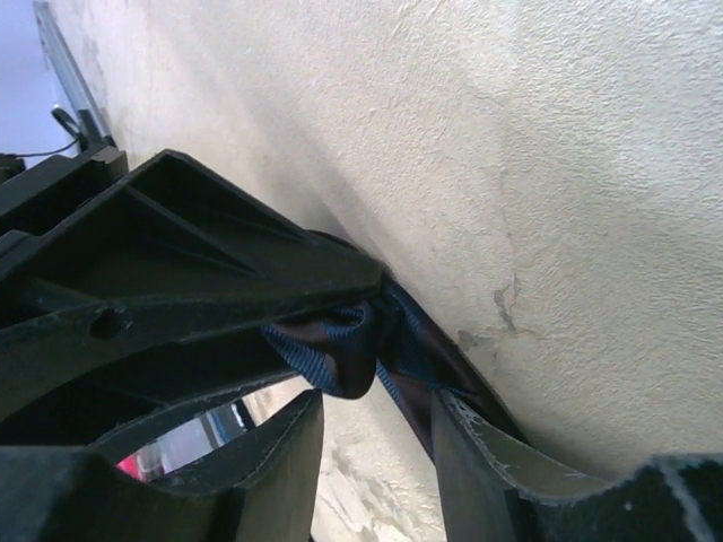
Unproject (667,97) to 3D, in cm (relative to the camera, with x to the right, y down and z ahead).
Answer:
(5.3, -3.0, 8.3)

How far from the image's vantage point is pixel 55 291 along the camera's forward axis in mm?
115

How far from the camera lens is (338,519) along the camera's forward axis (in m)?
0.267

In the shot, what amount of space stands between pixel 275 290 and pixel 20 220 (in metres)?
0.069

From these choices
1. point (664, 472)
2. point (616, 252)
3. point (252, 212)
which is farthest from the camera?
point (252, 212)

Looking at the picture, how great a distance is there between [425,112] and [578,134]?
4.6cm

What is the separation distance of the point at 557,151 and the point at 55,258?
0.389 ft

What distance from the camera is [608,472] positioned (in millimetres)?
113

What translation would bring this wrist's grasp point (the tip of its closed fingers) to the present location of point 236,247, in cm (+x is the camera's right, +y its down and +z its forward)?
(-4.1, -4.5, 0.1)

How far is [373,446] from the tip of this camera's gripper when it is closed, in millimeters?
74

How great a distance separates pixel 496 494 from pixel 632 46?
0.079 m

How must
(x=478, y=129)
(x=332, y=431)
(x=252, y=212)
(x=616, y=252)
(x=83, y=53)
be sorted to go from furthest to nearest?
(x=83, y=53) → (x=332, y=431) → (x=252, y=212) → (x=478, y=129) → (x=616, y=252)

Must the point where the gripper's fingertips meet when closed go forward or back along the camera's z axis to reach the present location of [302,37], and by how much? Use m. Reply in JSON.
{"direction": "forward", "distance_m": 0.027}

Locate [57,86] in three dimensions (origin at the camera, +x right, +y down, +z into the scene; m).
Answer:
(-0.429, -0.260, 0.705)

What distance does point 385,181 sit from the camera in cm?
15.4

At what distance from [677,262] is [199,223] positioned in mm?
126

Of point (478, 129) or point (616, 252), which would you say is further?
point (478, 129)

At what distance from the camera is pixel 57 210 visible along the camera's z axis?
0.465 ft

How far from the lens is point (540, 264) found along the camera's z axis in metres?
0.114

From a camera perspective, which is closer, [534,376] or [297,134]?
[534,376]

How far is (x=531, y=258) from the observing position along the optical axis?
0.379 feet

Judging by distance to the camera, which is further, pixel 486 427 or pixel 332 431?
pixel 332 431

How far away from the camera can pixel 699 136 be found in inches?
3.15

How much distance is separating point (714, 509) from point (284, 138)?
0.634ft

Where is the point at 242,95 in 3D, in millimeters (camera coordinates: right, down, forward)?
(-54, -80, 225)

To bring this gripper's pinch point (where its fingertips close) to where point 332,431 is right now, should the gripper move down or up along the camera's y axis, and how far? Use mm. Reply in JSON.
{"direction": "down", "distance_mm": 41}

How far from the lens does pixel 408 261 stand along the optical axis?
155mm
